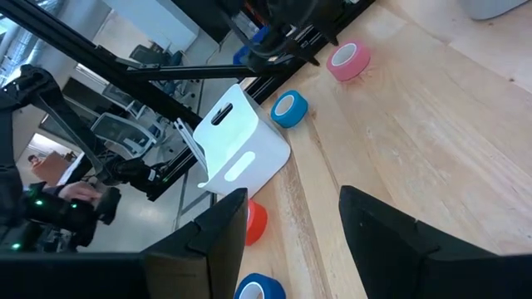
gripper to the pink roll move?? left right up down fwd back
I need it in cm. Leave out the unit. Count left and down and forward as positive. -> [-10.5, -4.0, 31.2]
